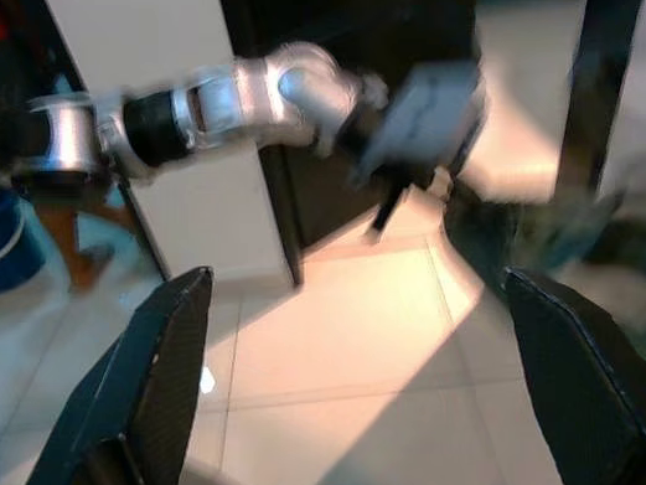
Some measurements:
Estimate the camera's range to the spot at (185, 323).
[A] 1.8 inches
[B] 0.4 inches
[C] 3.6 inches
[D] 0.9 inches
C
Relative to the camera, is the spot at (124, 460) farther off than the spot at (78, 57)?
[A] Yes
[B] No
B
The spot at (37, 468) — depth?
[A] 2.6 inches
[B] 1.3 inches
A
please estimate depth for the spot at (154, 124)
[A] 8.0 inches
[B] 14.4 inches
B
